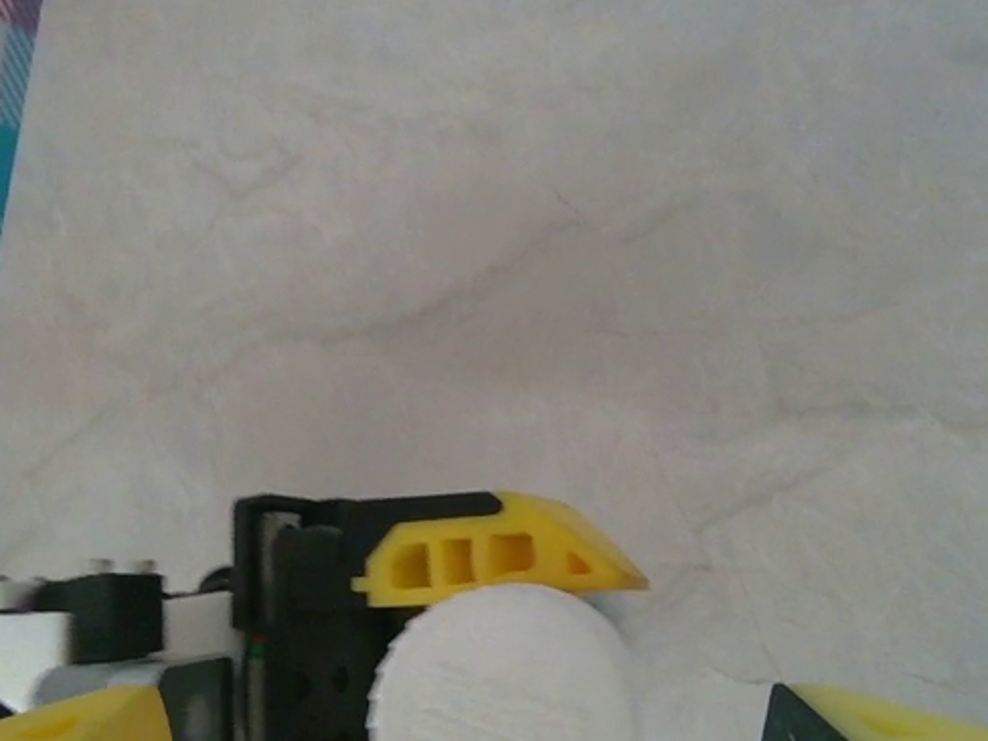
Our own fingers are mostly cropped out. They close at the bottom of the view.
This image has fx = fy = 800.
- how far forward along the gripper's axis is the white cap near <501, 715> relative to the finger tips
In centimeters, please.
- approx. 1.9cm
